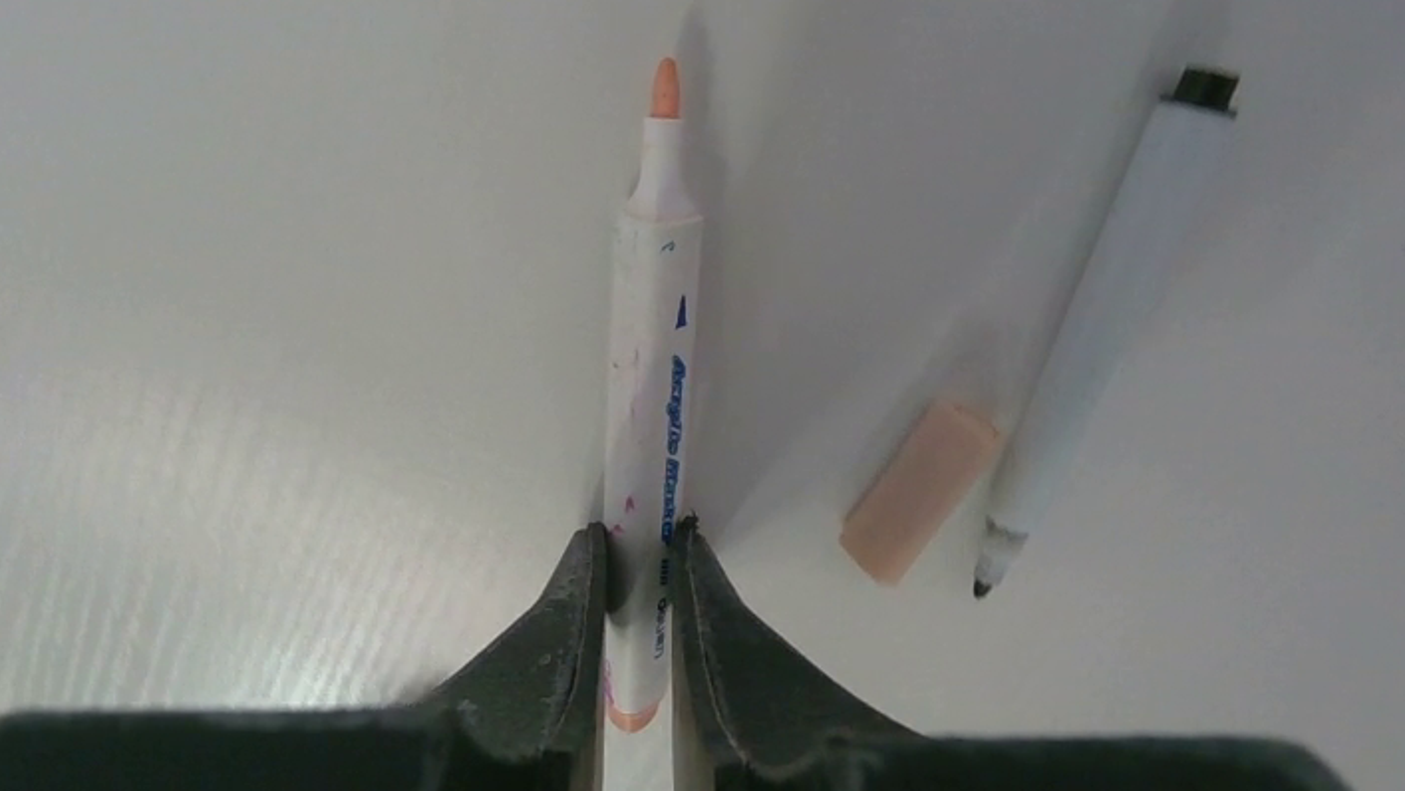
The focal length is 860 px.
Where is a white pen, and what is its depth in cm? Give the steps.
Location: (1169, 173)
Opposite edges: (986, 592), (1215, 72)
Apparent span = √((1215 − 986)² + (592 − 72)²) = 568 px
Physical span ≈ 8.6 cm
Depth = focal length × physical span ÷ apparent span = 860 × 8.6 ÷ 568 = 13.0 cm
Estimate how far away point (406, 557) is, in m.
0.152
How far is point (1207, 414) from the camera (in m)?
0.140
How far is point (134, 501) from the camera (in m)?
0.148
